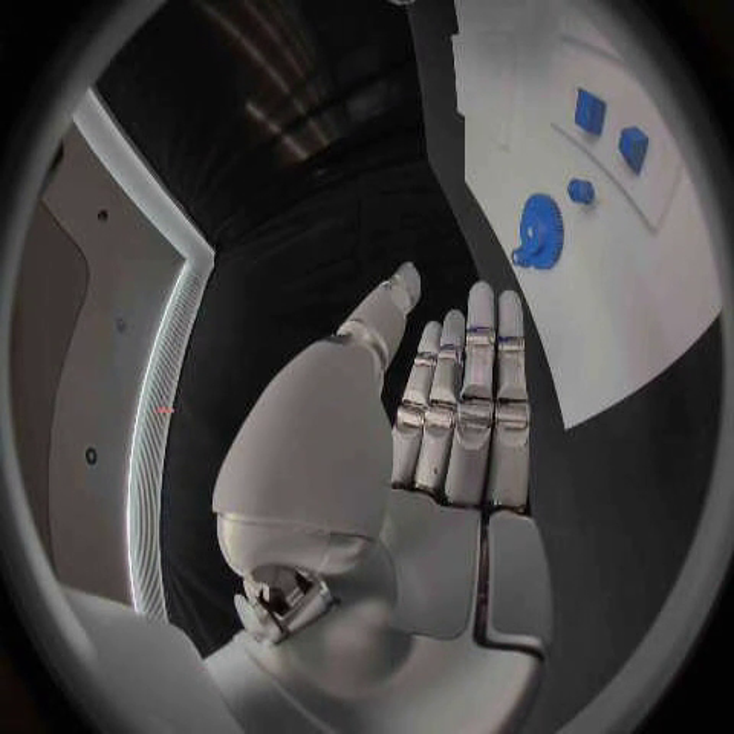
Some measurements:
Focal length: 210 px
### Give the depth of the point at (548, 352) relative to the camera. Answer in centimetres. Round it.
18

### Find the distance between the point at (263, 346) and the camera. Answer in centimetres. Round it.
73

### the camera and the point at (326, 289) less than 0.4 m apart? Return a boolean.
false

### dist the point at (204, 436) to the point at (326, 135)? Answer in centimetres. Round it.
123

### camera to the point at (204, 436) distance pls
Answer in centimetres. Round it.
73

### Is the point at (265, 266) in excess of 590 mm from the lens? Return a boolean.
true

